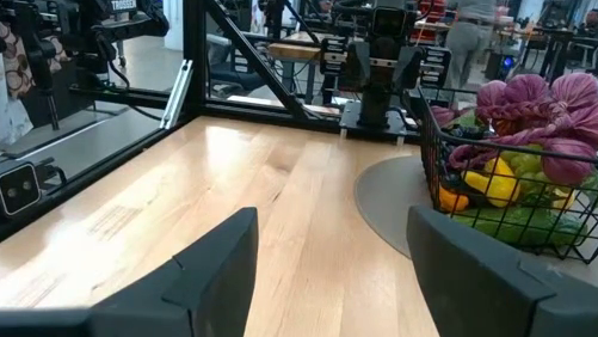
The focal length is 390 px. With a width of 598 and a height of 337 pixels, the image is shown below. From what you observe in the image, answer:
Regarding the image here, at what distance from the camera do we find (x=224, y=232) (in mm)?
86

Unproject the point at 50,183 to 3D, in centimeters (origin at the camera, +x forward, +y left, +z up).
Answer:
(46.4, 29.6, -1.8)

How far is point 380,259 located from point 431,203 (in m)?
0.155

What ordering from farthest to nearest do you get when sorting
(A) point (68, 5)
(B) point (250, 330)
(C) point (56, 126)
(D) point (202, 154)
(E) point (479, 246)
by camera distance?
(C) point (56, 126)
(A) point (68, 5)
(D) point (202, 154)
(B) point (250, 330)
(E) point (479, 246)

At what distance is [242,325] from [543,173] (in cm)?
41.7

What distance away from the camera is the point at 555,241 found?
0.415 metres

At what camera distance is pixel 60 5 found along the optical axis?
2.325 feet

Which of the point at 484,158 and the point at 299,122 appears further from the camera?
the point at 299,122

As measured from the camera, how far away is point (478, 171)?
404 millimetres

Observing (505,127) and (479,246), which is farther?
(505,127)

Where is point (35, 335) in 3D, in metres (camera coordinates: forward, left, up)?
(0.035, 0.023, -0.015)

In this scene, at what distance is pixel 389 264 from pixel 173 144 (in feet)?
1.337

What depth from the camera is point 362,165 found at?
24.16 inches

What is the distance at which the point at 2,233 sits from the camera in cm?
37.3

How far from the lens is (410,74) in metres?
0.529

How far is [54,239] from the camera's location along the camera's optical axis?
378 mm

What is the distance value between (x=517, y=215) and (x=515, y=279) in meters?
0.399
